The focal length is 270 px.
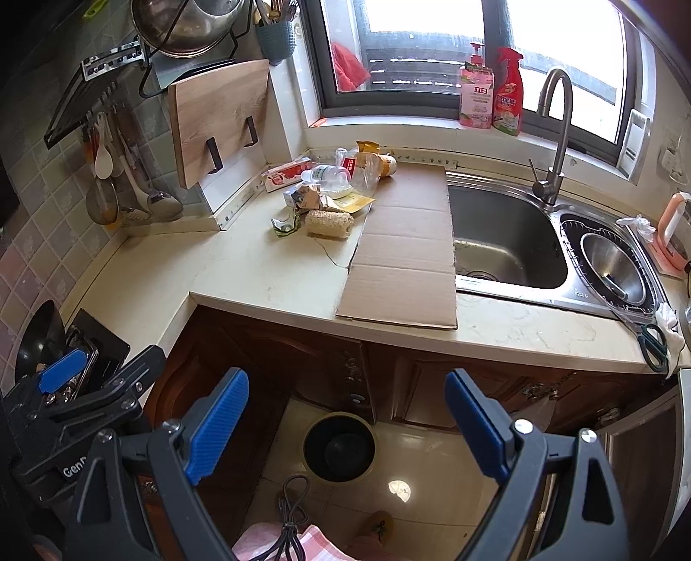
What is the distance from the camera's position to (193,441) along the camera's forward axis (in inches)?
2.52

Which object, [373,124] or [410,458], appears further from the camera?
[410,458]

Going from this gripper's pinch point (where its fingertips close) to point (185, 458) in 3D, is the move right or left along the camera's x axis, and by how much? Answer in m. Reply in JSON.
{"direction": "left", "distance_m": 0.051}

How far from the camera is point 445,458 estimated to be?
79.9 centimetres

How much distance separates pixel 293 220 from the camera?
1.648ft

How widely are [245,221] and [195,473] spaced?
1.932 feet

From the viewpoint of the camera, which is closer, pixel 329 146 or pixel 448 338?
pixel 448 338

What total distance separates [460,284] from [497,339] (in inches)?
4.06

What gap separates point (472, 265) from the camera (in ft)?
2.16

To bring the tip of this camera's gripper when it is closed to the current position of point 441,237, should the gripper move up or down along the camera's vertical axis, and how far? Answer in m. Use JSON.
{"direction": "up", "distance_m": 0.140}

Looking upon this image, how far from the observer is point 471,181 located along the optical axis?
0.59 metres

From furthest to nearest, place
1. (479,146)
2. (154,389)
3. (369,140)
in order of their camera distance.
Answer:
(369,140), (479,146), (154,389)

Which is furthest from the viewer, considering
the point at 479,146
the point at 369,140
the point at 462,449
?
the point at 462,449

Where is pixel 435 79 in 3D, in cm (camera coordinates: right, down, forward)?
(27.4, -66.6, 57.1)

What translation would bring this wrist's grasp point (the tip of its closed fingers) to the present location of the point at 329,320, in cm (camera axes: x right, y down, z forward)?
(-2.4, -0.3, 23.8)

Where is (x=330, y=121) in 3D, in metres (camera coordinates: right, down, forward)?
(-0.049, -0.538, 0.683)

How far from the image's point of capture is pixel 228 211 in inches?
22.57

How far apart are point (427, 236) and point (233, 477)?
0.87 m

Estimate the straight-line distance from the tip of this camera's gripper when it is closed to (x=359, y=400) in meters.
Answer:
0.55

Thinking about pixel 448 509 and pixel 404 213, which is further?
pixel 448 509

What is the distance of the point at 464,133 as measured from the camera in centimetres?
56.0

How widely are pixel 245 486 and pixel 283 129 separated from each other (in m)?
1.14

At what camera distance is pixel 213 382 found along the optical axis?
1.846 ft

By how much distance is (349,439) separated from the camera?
89.2cm

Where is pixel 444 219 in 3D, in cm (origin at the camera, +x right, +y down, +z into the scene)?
(18.7, -14.7, 46.6)

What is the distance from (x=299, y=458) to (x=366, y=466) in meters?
0.29

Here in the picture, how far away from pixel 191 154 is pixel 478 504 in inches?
52.20
